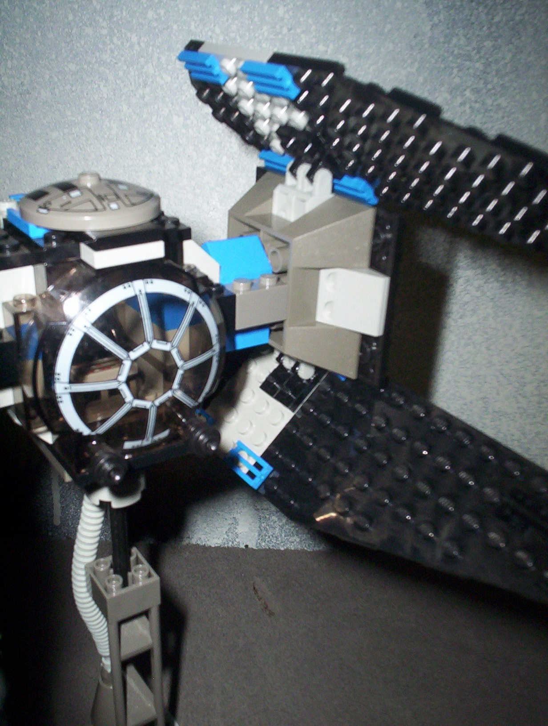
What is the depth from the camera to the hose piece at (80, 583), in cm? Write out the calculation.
Edge pixels: (97, 505), (103, 666)
Physical size across the view ≈ 5.0 cm
Size in the image = √((103 - 97)² + (666 - 505)²) = 161 px
Focal length ≈ 800 px
Depth = focal length · physical size / size in the image = 800 · 5.0 / 161 = 24.8 cm
